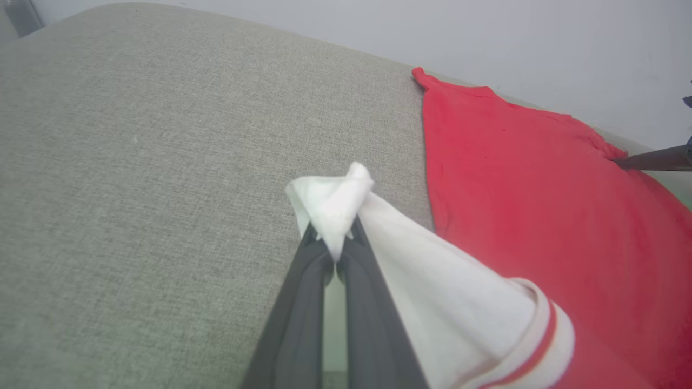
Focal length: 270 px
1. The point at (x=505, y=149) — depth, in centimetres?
26
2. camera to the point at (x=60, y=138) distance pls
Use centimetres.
16
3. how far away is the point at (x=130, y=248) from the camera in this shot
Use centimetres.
13
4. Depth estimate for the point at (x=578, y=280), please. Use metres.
0.18
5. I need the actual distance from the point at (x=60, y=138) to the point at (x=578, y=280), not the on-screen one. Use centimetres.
36
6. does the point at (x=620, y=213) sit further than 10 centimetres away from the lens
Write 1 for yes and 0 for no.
1
